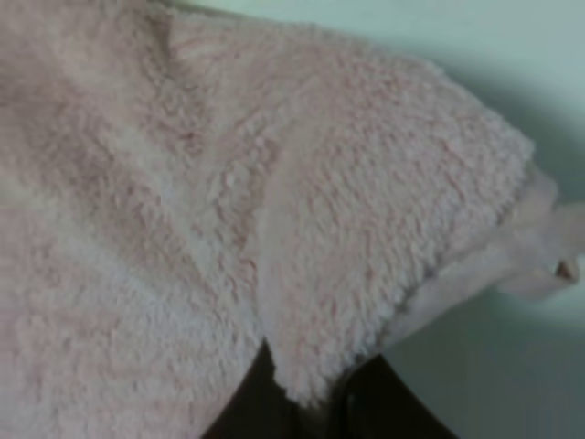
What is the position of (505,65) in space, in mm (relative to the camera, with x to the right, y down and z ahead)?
(50, -37, 133)

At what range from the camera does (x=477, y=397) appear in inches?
6.01

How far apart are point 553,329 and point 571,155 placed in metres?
0.045

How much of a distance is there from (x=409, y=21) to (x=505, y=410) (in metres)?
0.105

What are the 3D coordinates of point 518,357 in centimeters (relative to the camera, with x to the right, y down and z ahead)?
(5.9, 3.6, 14.8)

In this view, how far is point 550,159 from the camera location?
0.137m

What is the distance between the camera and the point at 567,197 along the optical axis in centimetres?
13.9

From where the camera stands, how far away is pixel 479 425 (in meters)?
0.155

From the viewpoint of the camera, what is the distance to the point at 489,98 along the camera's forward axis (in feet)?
0.442

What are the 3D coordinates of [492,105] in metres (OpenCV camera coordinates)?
(0.048, -0.028, 0.135)

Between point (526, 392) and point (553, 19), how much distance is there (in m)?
0.095

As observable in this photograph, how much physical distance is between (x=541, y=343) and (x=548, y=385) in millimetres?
13

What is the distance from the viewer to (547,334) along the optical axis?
146 mm

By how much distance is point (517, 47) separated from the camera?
0.131 meters

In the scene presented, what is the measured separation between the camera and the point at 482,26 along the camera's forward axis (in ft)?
0.429

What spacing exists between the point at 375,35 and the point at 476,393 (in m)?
0.098

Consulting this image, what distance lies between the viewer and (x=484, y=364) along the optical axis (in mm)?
150

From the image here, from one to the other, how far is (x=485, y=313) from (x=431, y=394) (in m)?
0.028
